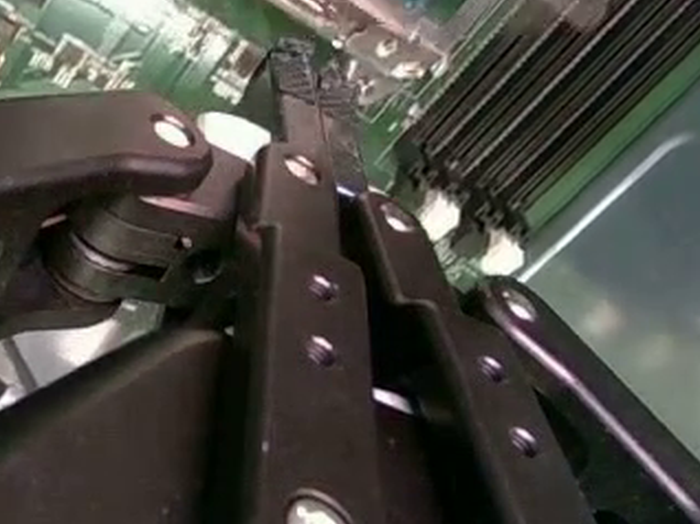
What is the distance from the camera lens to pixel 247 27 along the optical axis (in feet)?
0.631

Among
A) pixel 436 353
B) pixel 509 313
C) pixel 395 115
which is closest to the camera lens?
pixel 436 353

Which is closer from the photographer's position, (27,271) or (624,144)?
(27,271)

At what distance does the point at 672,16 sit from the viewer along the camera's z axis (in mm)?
199

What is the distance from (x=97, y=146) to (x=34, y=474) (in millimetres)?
46

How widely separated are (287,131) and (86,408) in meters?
0.073

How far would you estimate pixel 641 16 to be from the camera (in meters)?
0.199

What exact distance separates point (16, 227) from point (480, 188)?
0.143 metres

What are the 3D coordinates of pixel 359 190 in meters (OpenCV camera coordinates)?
(0.001, -0.011, 0.132)

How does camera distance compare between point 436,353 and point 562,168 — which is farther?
point 562,168

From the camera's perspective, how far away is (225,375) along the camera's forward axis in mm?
83

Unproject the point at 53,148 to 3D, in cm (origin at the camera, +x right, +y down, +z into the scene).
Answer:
(-3.3, -1.2, 9.3)

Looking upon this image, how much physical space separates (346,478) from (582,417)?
50 mm

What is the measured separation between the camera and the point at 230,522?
0.212ft

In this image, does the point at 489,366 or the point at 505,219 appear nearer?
the point at 489,366

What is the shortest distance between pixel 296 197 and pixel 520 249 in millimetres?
116

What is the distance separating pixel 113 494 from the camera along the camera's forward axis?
2.60 inches

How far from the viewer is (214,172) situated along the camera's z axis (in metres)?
0.119

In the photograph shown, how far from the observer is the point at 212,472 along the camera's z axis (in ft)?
0.237

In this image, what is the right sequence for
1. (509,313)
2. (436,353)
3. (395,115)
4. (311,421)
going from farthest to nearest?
(395,115) → (509,313) → (436,353) → (311,421)

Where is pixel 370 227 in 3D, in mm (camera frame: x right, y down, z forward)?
(3, -5, 123)

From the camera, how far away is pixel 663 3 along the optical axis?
197 mm

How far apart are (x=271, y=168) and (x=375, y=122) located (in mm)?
97
